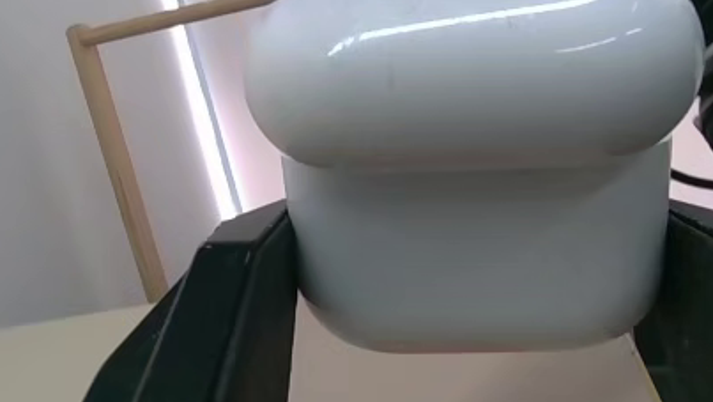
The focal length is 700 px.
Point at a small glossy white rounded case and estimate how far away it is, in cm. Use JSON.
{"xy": [469, 130], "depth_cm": 7.5}
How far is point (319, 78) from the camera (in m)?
0.08
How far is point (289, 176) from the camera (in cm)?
8.9
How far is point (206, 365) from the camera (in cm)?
6.4
